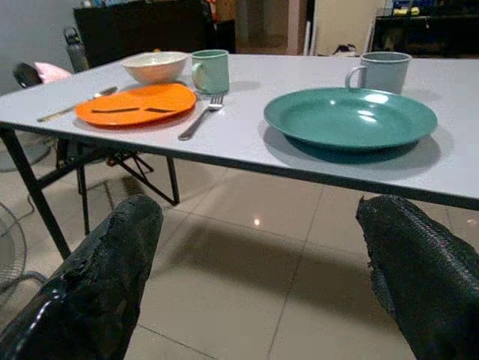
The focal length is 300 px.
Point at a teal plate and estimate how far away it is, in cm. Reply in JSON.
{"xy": [330, 118], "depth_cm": 45.5}
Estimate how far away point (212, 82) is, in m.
0.608
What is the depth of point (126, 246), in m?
0.072
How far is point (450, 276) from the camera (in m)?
0.061
